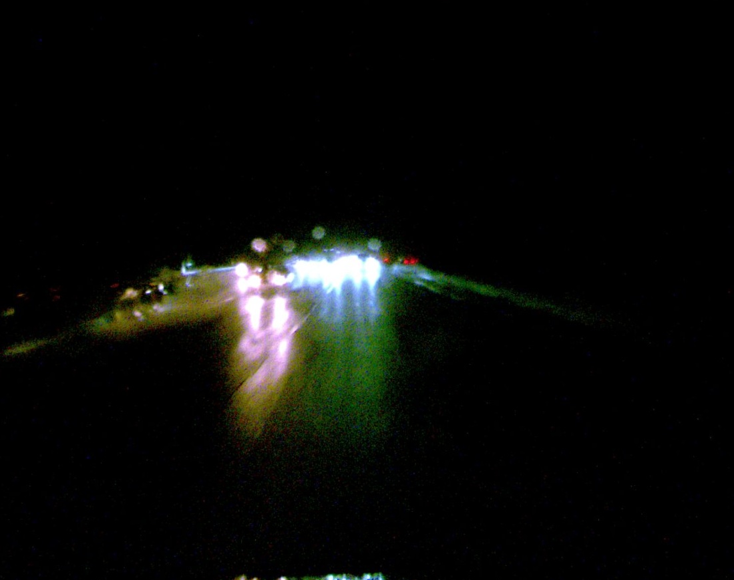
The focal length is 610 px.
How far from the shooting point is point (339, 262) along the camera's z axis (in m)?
67.2

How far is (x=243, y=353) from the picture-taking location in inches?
426

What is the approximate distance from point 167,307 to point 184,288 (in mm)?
2427

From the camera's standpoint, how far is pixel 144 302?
1732 centimetres

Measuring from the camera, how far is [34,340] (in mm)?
11746

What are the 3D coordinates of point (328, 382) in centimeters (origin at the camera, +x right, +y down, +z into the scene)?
(-62, 122, 814)

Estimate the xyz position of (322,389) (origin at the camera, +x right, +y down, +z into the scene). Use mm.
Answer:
(-656, 1233, 7665)

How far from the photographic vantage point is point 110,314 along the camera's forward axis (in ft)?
48.6

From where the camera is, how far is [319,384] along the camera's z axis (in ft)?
26.5

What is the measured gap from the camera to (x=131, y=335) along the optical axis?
14184 mm

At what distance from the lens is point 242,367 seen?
9.66 m

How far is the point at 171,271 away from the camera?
63.5ft

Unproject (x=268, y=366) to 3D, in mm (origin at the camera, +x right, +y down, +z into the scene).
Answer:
(-1663, 1172, 9468)
